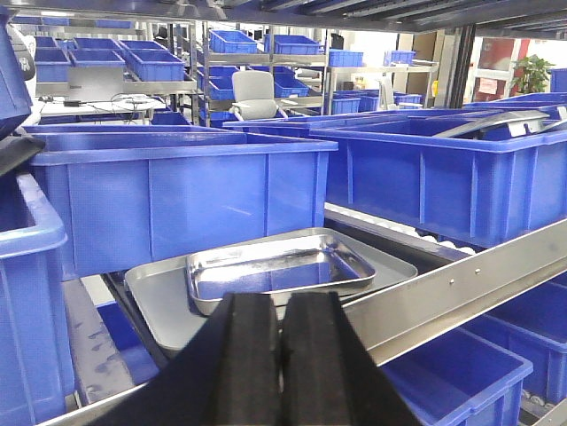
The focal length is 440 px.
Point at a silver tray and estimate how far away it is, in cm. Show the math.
Pixel: (317, 262)
Opposite edges: (187, 285), (362, 257)
Size in the image = sqrt((362 - 187)^2 + (285 - 257)^2) = 177 px
Real size ≈ 24.7 cm
Distance = focal length * real size / size in the image = 440 * 24.7 / 177 = 61.4 cm
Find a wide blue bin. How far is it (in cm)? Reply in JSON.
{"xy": [183, 191], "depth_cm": 66.6}
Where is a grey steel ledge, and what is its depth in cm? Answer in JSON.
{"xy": [404, 315], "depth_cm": 54.9}
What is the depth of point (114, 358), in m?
0.414
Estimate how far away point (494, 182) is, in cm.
70.0
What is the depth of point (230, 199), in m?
0.712
